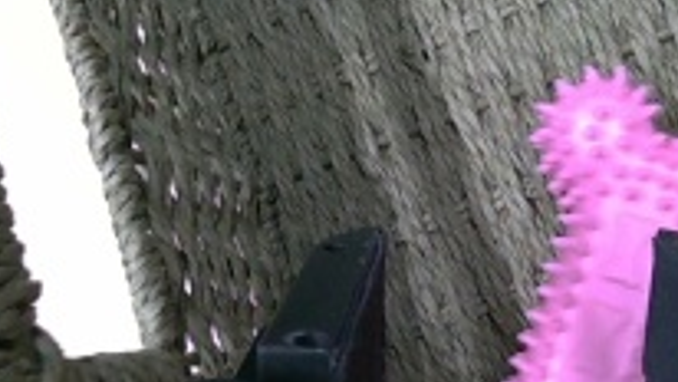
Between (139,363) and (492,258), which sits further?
(492,258)

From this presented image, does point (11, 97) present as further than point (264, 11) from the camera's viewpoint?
Yes

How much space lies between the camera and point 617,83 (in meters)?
0.153

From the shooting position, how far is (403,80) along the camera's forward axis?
0.195 meters

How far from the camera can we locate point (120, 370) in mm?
94

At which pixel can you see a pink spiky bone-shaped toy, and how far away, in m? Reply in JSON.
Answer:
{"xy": [607, 344], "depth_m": 0.138}

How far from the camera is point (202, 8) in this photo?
0.706 ft

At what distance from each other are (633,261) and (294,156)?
0.322ft

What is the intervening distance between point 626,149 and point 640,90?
1.6 cm

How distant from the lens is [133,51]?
0.166 meters

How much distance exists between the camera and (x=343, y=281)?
87 millimetres

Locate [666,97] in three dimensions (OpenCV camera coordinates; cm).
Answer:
(8.2, -2.4, 17.1)

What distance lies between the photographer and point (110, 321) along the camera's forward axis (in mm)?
222

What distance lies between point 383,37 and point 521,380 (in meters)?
0.098

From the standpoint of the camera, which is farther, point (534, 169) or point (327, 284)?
point (534, 169)

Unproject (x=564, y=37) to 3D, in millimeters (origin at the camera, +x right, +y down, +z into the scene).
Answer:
(59, -40, 182)

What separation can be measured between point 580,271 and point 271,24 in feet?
0.370

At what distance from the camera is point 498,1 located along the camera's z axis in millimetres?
188
